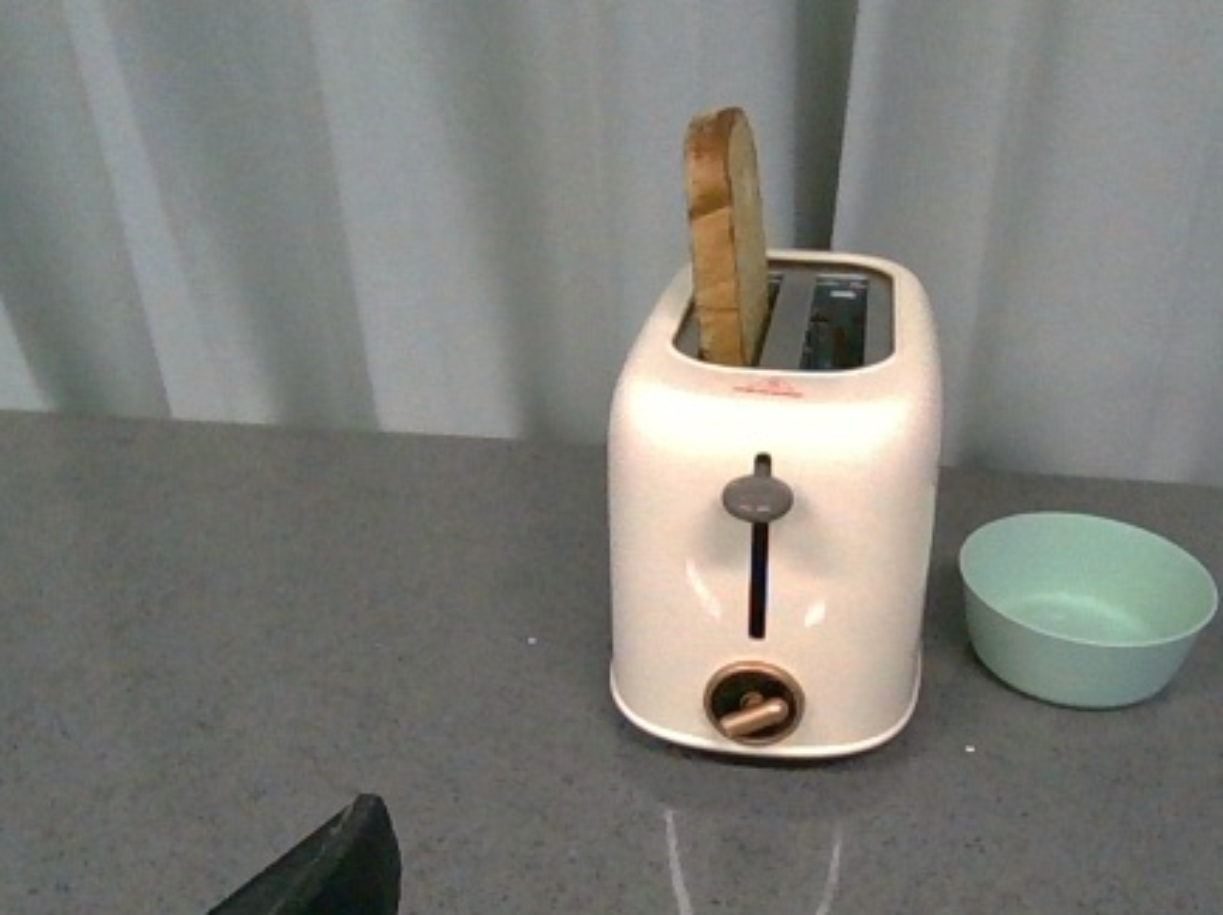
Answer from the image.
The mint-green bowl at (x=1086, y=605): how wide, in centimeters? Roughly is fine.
about 11 cm

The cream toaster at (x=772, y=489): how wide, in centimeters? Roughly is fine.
about 12 cm

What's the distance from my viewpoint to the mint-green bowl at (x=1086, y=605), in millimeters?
about 589 mm

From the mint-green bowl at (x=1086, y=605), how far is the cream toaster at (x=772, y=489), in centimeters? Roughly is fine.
about 27 cm

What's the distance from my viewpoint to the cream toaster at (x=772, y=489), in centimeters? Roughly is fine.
about 38 cm

